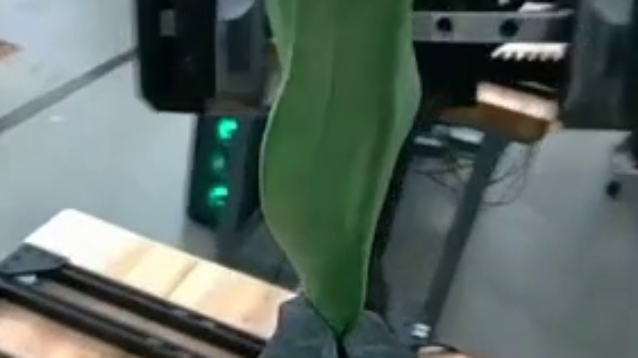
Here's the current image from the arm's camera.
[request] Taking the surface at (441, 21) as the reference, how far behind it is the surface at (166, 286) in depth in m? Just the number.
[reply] 0.59
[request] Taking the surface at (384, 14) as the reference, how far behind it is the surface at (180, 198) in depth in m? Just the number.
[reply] 2.54
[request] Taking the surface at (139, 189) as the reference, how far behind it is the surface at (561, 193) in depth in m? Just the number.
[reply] 0.51
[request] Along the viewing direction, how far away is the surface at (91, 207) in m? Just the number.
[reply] 2.49
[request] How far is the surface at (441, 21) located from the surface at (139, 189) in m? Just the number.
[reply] 2.50
